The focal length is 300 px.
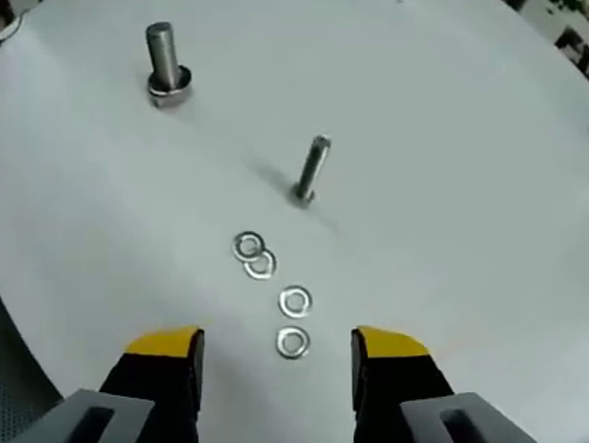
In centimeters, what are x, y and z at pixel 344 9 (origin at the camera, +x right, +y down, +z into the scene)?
(7.0, -26.2, 30.1)

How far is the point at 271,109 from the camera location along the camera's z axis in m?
0.219

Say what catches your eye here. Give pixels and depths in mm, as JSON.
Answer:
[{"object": "thicker stud", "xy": [165, 65], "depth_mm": 177}, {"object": "white worktop", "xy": [469, 144], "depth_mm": 243}, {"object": "thin stud", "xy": [310, 171], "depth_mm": 163}]

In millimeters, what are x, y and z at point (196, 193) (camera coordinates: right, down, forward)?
(-63, -17, 184)

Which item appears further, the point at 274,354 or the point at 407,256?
the point at 407,256

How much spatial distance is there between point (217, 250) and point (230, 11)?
26.7 cm

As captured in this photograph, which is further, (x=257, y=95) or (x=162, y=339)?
(x=257, y=95)

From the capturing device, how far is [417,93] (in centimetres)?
25.6

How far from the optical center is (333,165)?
20.8 cm

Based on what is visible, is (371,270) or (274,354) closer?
(274,354)

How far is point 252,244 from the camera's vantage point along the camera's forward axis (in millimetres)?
178

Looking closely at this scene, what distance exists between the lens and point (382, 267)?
0.610ft

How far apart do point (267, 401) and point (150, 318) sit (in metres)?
0.082

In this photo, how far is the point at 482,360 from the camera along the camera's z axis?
17.2 centimetres

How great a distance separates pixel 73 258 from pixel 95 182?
5.7 cm

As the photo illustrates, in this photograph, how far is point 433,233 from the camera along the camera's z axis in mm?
201

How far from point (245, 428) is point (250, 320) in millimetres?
66

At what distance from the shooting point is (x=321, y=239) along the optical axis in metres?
0.187
